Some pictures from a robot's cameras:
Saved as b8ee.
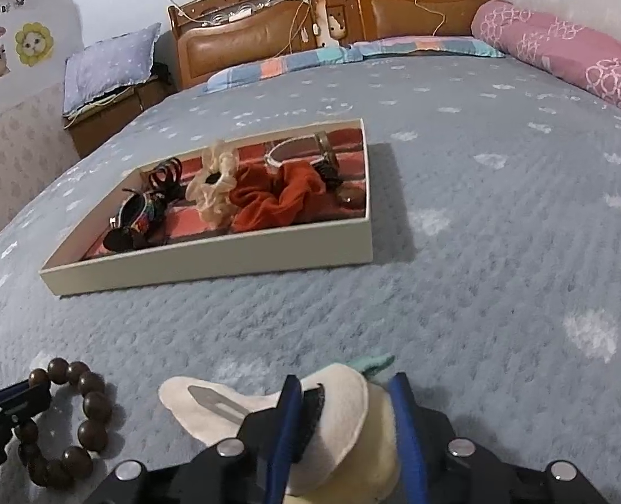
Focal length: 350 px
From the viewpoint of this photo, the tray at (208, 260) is 24.2 cm away.
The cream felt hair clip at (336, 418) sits 9.7 cm from the camera.
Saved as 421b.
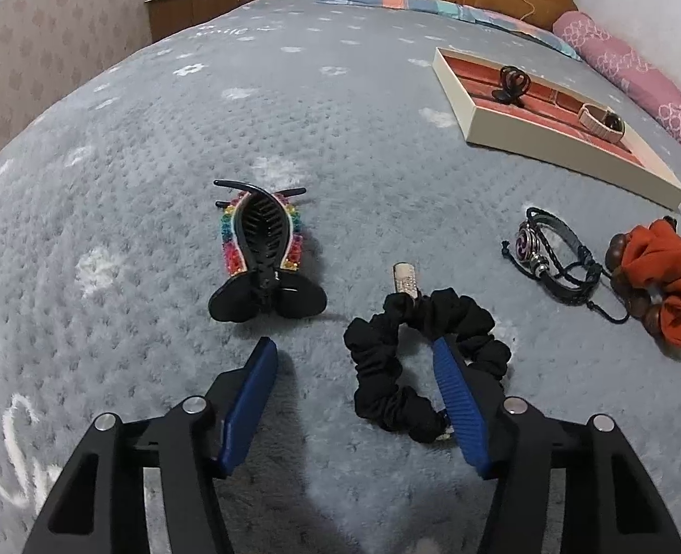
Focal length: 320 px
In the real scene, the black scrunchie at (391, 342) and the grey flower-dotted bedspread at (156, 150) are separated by 22.2 cm, point to point.
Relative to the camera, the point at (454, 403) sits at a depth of 8.5 cm.
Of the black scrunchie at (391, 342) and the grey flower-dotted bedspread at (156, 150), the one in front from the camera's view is the black scrunchie.
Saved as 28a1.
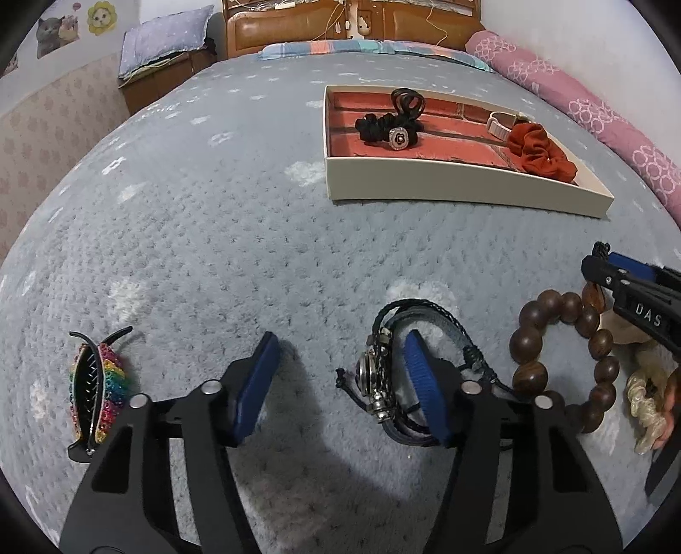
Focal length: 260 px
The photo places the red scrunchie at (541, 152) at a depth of 21.0 cm.
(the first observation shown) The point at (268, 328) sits 20.2 cm from the camera.
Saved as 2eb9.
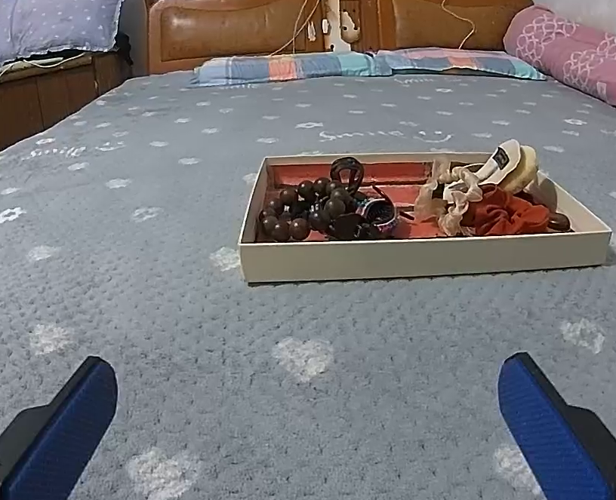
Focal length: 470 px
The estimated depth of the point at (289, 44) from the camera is 182.2 cm.
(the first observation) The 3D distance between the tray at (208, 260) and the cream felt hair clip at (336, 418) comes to 17.2 cm.
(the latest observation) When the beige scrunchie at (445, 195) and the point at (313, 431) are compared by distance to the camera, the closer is the point at (313, 431).
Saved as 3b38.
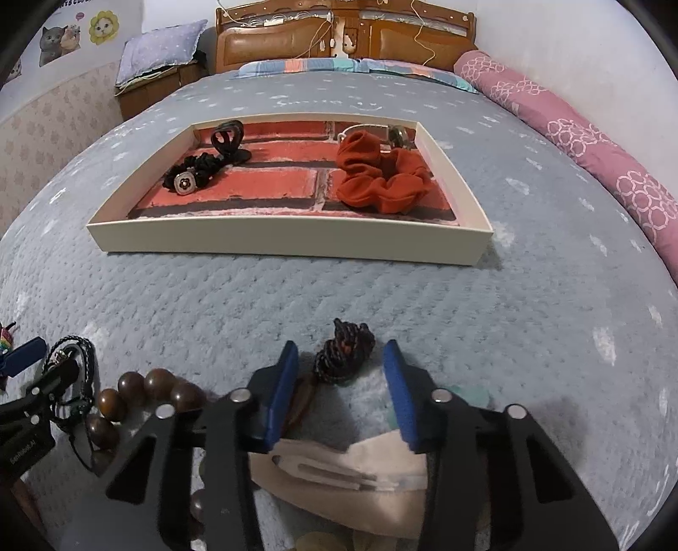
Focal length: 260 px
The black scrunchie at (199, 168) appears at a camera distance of 22.3 cm.
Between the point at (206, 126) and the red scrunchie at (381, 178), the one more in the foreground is the red scrunchie at (381, 178).
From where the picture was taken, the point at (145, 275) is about 15.8 cm away.
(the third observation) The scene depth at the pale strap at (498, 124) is 26.5 cm.
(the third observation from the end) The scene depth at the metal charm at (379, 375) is 10.2 cm.
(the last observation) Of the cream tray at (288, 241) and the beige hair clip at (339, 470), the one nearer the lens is the beige hair clip.
